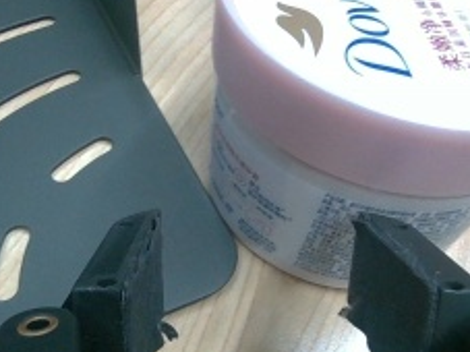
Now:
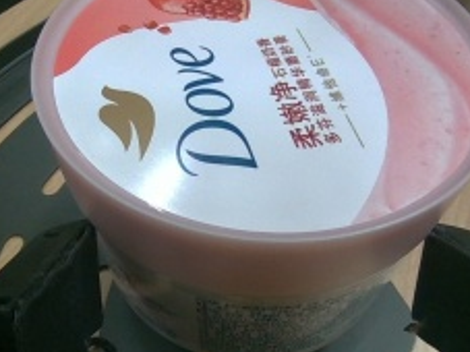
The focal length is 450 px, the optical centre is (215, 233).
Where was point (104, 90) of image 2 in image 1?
moved
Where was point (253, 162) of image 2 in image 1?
moved
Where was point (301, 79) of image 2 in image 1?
moved
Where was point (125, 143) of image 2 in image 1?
moved
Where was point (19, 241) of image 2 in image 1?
out of view
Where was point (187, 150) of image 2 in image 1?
moved
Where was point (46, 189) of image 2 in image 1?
out of view
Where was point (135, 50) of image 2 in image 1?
out of view
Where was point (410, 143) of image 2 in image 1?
moved
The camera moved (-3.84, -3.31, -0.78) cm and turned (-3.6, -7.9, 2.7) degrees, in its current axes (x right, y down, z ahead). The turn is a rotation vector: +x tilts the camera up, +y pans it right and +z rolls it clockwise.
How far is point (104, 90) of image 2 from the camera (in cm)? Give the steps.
Same point in image 1: it moved, so can't triangulate
Estimated depth ≈ 7.6 cm
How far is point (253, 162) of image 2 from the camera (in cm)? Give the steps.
Same point in image 1: it moved, so can't triangulate
Estimated depth ≈ 6.9 cm
